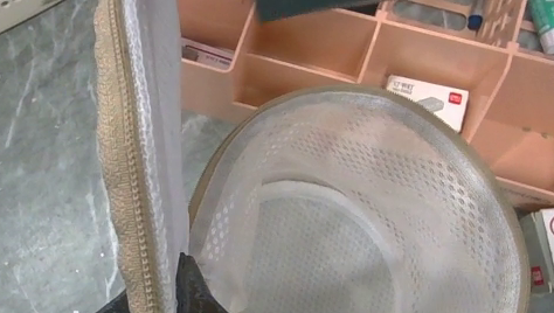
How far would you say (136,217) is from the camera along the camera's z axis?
0.089 metres

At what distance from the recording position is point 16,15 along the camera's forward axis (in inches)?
16.29

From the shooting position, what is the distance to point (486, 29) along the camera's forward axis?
406 millimetres

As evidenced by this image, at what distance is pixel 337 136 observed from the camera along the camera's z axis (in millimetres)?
263

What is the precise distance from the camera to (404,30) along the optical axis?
0.342 m

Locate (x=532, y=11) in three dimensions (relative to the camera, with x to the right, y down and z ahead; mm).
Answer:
(193, -110, 433)

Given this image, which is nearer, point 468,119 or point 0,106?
point 468,119

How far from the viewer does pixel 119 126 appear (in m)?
0.089

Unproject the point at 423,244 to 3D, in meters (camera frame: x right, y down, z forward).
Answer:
(0.071, 0.044, 0.260)

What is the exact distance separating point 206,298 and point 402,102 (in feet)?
0.591

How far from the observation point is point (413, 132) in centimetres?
25.5

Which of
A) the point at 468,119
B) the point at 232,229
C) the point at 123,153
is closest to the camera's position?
the point at 123,153

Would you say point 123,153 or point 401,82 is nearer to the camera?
point 123,153

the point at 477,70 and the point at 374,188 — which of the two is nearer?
the point at 374,188

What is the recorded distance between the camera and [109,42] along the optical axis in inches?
3.53

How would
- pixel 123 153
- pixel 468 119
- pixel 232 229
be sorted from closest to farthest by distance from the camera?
pixel 123 153, pixel 232 229, pixel 468 119

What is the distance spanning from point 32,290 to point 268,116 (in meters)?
0.244

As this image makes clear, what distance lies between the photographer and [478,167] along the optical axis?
0.812 ft

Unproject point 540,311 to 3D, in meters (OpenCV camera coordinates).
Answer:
(0.182, 0.109, 0.375)

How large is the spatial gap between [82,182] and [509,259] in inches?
11.78

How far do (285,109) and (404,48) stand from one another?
13.8 cm

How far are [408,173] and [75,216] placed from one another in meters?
0.256

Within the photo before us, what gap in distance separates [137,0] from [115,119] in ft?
0.074
